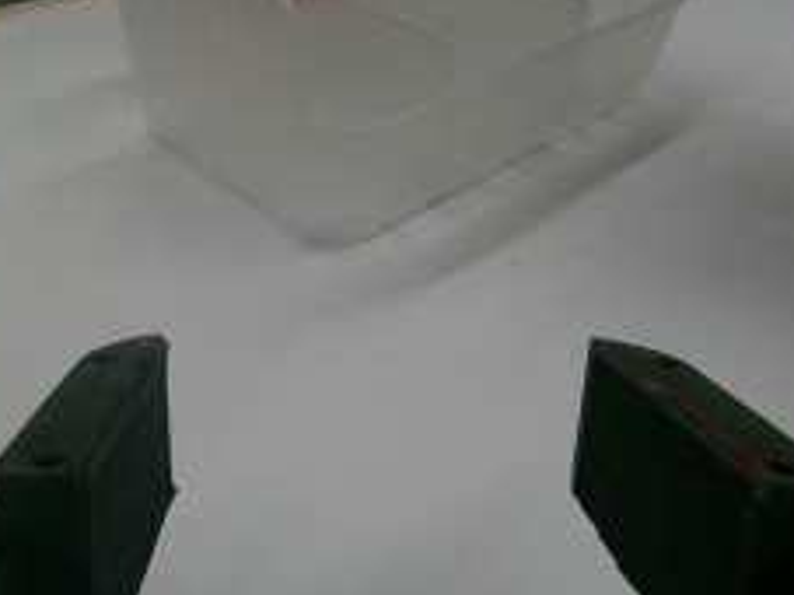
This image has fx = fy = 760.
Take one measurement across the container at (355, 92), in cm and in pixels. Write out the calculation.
Real span: about 22.3 cm
Edges: (141, 87), (638, 87)
Span in pixels = 638 - 141 = 497 px
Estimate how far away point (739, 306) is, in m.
0.257
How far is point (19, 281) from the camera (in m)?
0.257
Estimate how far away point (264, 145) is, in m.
0.259
